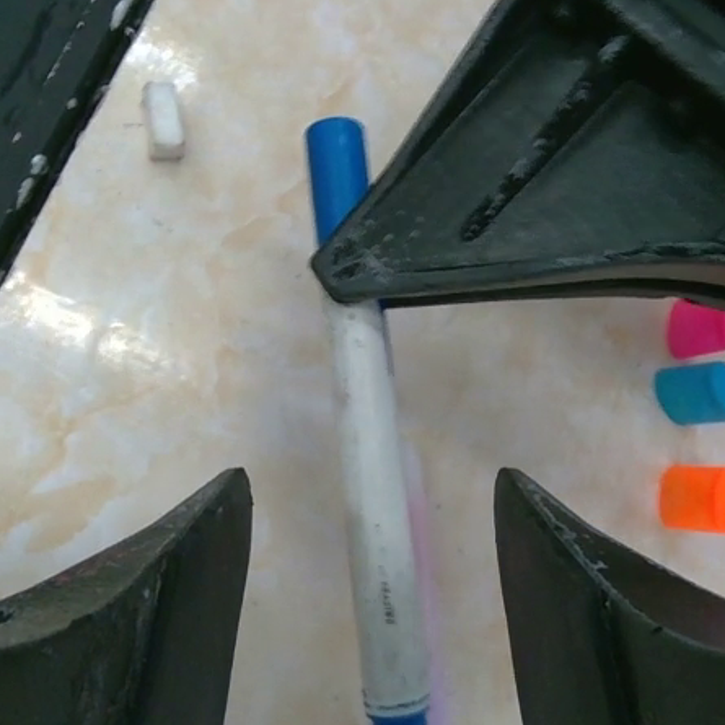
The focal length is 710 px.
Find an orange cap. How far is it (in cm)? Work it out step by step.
Location: (699, 487)
Edges: (702, 466), (702, 530)
Size in the image = 530 − 466 = 64 px
Physical size ≈ 2.5 cm
Distance = focal length × physical size / size in the image = 710 × 2.5 / 64 = 27.7 cm
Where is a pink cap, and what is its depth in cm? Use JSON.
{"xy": [704, 331], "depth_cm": 28.4}
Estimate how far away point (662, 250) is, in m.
0.13
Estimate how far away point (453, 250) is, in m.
0.15
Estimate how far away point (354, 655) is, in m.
0.24
